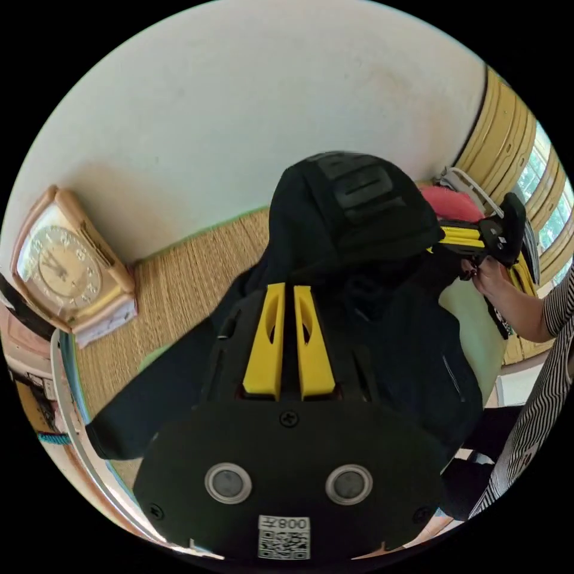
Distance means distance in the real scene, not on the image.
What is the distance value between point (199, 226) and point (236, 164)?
189 millimetres

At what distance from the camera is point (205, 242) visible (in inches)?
15.47

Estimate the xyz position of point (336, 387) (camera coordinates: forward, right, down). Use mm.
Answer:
(63, 20, 40)

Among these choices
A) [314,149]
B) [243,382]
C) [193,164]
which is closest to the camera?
[243,382]

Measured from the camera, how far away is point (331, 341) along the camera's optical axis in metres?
0.08

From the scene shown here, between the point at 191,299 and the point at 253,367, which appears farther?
the point at 191,299

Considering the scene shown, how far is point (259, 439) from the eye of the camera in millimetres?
41

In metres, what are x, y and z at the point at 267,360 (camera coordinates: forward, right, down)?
(0.071, -0.010, 0.030)

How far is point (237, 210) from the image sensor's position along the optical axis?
0.41 m

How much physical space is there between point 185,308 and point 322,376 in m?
0.35

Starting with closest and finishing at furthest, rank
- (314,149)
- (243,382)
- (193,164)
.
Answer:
(243,382) < (193,164) < (314,149)

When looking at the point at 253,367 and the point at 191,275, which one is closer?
the point at 253,367

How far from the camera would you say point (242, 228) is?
0.42 meters

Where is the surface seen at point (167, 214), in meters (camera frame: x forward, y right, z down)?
(0.304, -0.284, -0.183)

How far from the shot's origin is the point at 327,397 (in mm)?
61

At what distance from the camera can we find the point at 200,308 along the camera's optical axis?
0.33 metres

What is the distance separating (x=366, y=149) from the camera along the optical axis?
0.40 m

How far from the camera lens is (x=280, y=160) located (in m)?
0.34

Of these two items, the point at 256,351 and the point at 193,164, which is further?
the point at 193,164

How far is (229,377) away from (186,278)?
0.37 meters

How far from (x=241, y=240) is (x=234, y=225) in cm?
6.0

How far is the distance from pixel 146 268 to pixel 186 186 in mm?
246
